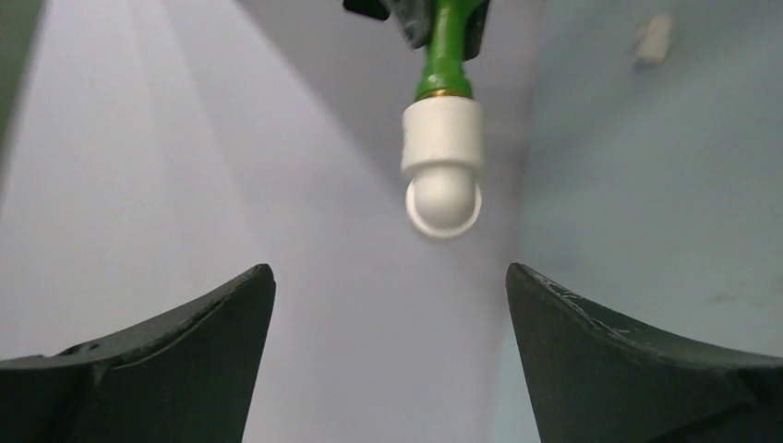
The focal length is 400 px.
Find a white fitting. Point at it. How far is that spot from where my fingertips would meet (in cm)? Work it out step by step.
Where the fingertips would meet: pixel (387, 269), depth ≈ 14.9 cm
White fitting: pixel (441, 119), depth ≈ 16.7 cm
Forward = object depth − fingertip depth = 16.7 − 14.9 = 1.8 cm
Right of the fingertips ≈ 2.2 cm
Down from the fingertips ≈ -6.1 cm
Distance = √(forward² + right² + down²) = √(1.8² + 2.2² + (-6.1)²) = 6.7 cm
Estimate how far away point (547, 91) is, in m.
0.80
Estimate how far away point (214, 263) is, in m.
0.71
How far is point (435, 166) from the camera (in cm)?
16.7
